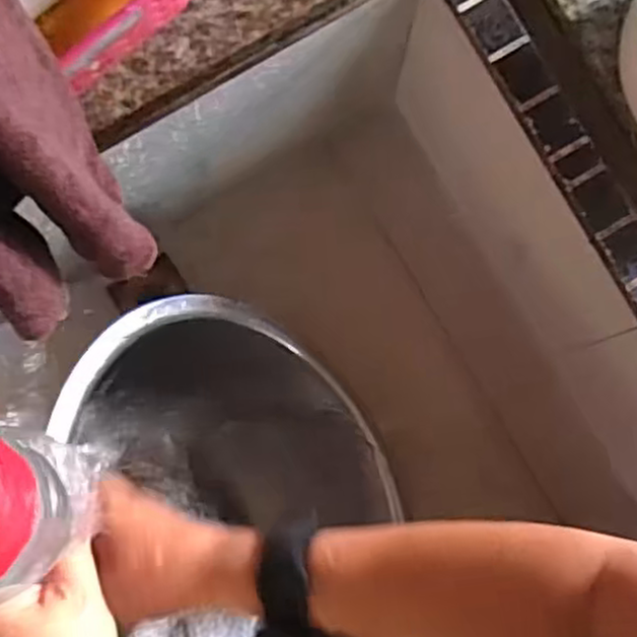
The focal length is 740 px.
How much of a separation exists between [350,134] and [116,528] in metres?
0.420

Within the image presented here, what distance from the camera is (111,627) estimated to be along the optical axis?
1.133ft

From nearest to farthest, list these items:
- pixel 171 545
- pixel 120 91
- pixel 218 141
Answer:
pixel 171 545, pixel 120 91, pixel 218 141

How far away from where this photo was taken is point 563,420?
0.664m

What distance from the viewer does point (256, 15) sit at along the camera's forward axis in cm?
52.0

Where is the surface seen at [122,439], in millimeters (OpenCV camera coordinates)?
(-158, 102, 595)

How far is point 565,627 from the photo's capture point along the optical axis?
29.7 centimetres

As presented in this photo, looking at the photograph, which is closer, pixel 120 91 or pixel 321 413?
pixel 120 91

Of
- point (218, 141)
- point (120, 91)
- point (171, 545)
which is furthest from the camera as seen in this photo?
point (218, 141)

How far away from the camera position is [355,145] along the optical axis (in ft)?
2.259

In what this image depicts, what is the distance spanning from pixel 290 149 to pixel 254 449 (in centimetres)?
27.0

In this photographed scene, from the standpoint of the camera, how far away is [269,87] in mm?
590

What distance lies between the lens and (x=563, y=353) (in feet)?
2.183

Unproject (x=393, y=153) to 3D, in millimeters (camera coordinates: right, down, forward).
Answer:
(69, -142, 690)

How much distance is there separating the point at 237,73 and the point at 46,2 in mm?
163

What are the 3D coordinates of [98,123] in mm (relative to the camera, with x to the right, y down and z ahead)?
(-141, -121, 504)

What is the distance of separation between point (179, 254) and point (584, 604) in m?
0.510

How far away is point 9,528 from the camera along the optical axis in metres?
0.181

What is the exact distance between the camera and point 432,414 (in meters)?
0.705

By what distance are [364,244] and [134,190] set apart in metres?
0.220

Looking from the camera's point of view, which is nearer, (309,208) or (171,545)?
(171,545)

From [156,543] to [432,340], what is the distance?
382 millimetres

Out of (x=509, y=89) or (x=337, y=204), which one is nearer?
(x=509, y=89)
